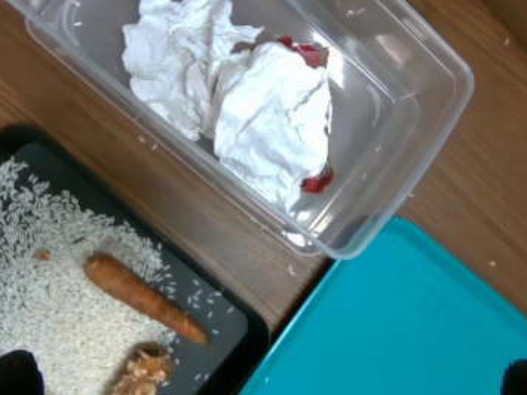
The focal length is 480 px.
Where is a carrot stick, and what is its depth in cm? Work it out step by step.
Pixel: (112, 275)
Edge pixels: (90, 260), (201, 344)
Size in the image = √((201 - 90)² + (344 - 260)²) = 139 px
Actual size ≈ 11.8 cm
Depth = focal length · actual size / size in the image = 480 · 11.8 / 139 = 40.7 cm
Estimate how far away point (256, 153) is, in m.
0.391
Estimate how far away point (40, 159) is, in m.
0.390
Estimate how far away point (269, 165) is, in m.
0.398
